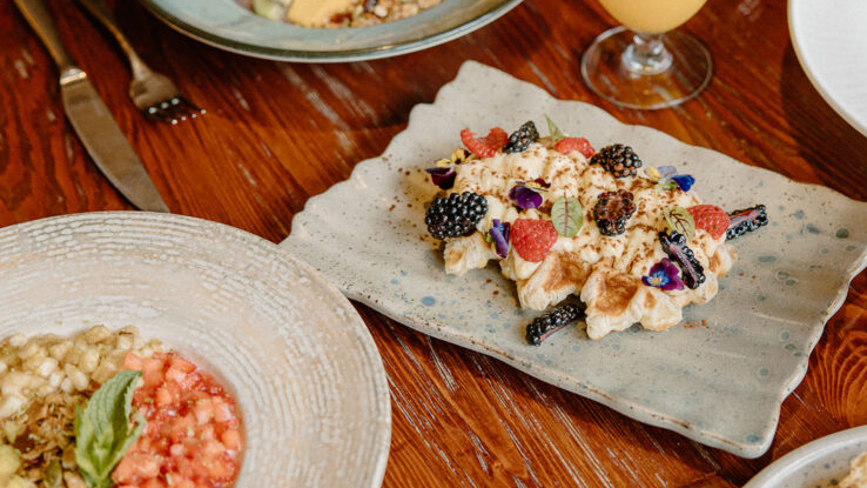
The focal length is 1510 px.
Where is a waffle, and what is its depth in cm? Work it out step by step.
Position in the image: (585, 248)
Opposite edges: (450, 191), (714, 292)
Apparent size = sqrt((714 - 450)^2 + (292 - 191)^2) = 283 px
Real size: about 13.1 cm
Distance = focal length * real size / apparent size = 1510 * 13.1 / 283 = 69.9 cm
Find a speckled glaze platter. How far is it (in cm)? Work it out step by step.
Position in the image: (624, 366)
Opposite edges: (307, 202), (821, 322)
Apparent size = sqrt((821 - 307)^2 + (322 - 202)^2) = 528 px
Real size: about 24.8 cm
Distance = focal length * real size / apparent size = 1510 * 24.8 / 528 = 70.9 cm
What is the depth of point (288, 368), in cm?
66.2
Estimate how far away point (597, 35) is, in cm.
86.5
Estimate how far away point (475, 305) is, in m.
0.705
